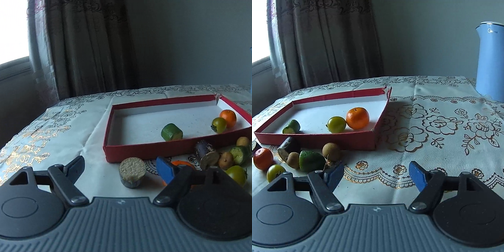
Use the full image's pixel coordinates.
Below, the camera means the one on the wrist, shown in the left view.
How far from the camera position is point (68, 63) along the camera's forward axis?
0.68 m

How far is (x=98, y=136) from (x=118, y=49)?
1007mm

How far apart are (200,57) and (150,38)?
45.7 cm

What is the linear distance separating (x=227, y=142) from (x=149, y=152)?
5.64 inches

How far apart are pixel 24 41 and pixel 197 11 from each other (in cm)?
126.9

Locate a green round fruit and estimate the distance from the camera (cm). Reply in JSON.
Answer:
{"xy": [218, 125], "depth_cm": 24.2}

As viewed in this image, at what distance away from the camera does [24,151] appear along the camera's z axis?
28.3 centimetres

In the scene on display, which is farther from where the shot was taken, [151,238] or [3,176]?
[3,176]

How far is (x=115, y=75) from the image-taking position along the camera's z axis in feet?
3.56

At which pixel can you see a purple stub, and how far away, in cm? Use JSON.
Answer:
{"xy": [206, 153], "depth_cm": 17.6}

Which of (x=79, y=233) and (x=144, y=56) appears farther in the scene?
(x=144, y=56)

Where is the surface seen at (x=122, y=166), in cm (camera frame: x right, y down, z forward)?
(-0.4, 5.2, 18.1)

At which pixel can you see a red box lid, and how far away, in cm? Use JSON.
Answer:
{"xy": [137, 153], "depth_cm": 21.6}

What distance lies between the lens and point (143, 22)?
1.03m

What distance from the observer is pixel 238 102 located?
1.249 ft

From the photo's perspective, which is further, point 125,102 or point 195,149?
point 125,102

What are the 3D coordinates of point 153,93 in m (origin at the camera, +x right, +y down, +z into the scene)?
(0.106, -0.122, 0.538)

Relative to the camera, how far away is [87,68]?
794 millimetres

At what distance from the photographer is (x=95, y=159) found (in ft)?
0.80

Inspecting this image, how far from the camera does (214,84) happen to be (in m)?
1.00

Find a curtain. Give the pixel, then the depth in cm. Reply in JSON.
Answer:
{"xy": [86, 46], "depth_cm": 75.4}
